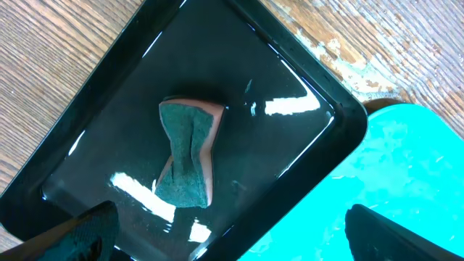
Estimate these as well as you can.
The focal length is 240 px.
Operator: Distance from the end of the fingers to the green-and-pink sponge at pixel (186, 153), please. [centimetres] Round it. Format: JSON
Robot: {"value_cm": 11}
